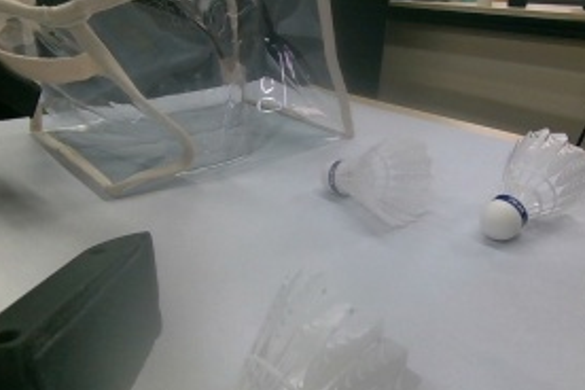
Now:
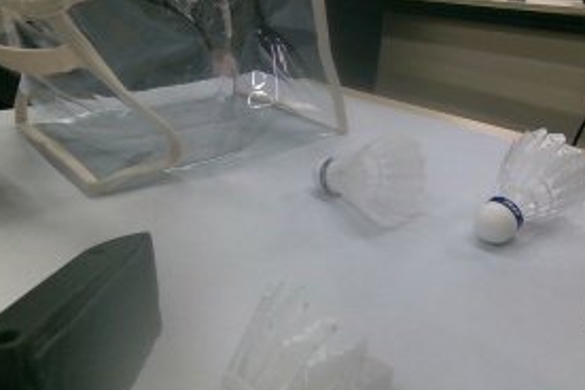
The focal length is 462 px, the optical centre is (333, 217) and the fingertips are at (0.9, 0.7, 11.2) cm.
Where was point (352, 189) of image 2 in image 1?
[361, 190]
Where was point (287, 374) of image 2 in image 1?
[307, 354]
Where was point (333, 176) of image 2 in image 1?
[342, 178]
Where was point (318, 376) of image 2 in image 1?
[338, 356]
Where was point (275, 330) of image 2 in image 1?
[295, 314]
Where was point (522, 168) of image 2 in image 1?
[525, 167]
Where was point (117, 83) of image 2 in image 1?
[134, 89]
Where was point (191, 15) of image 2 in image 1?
[204, 24]
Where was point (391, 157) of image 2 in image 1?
[397, 159]
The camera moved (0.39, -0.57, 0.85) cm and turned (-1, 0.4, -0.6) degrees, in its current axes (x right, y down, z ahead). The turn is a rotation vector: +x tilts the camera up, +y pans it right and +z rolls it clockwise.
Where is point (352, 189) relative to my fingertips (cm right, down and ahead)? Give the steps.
Match in image 1: (361, 190)
Lens distortion: small
With the camera's turn undone = (361, 190) rotated by (1, -0.4, 0.6) degrees = (358, 182)
Shift in y = 182 - 189 = -7 px, too small to triangulate
Depth by eye ≈ 29.5 cm
Right of the camera = (x - centre x) · depth / focal length = (352 - 333) · 29.5 / 462 = 1.2 cm
Down from the camera = (y - centre y) · depth / focal length = (189 - 217) · 29.5 / 462 = -1.8 cm
From the fingertips = (right, down, depth) - fingertips = (1.2, -1.8, 29.5) - (0.9, 0.7, 11.2) = (0.3, -2.5, 18.3) cm
Would closing now pinch that exact spot? no
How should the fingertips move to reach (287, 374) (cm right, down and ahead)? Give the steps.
Match in image 1: (307, 354)
Lens distortion: small
With the camera's turn undone = (307, 354) rotated by (1, -0.4, 0.6) degrees = (303, 345)
Shift in y = 345 - 374 = -29 px
Pixels from centre = 345 - 217 = 128 px
Depth = (focal length · move down - pixels from centre · move ahead) / shift = (462 · (-0.57) - 128 · 0.85) / (-29) = (-263.34 - 108.8) / (-29) = -372.14 / (-29) = 12.8 cm
Right of the camera = (x - centre x) · depth / focal length = (287 - 333) · 12.8 / 462 = -1.3 cm
Down from the camera = (y - centre y) · depth / focal length = (374 - 217) · 12.8 / 462 = 4.3 cm
From the fingertips = (right, down, depth) - fingertips = (-1.3, 4.3, 12.8) - (0.9, 0.7, 11.2) = (-2.2, 3.6, 1.6) cm
Would closing now pinch that exact spot? no
